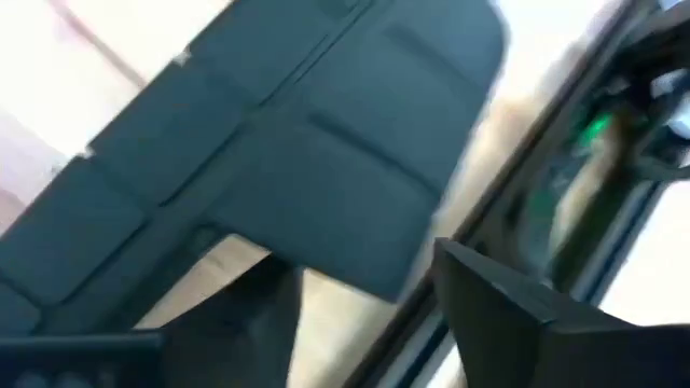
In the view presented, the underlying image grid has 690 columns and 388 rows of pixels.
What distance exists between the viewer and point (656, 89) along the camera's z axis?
16.4 cm

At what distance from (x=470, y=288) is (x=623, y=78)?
0.164 metres

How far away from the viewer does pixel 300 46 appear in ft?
0.218

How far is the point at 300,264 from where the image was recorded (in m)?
0.070

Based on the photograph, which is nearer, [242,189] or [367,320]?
[242,189]

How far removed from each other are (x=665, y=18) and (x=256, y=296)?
0.682 ft

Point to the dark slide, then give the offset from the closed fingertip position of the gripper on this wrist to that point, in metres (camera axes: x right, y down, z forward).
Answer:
[291,162], offset (-0.020, -0.024, -0.044)

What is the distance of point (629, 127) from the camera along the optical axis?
177mm

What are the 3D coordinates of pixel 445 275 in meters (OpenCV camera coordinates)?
(0.029, 0.023, 0.097)

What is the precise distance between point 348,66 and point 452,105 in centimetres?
2.5

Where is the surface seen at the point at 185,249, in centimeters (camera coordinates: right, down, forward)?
(-2.8, 1.0, 6.4)

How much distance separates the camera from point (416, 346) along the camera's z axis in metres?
0.141

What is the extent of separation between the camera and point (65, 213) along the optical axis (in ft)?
0.190

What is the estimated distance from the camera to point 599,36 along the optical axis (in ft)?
0.593

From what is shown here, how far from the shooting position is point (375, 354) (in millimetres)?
145

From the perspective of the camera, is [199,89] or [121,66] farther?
[121,66]

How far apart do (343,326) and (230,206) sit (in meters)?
0.099
